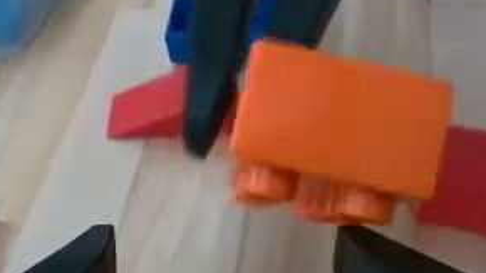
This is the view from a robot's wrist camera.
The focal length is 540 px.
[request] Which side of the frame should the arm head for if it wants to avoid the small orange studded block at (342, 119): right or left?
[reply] left
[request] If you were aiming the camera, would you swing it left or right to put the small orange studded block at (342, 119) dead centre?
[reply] right
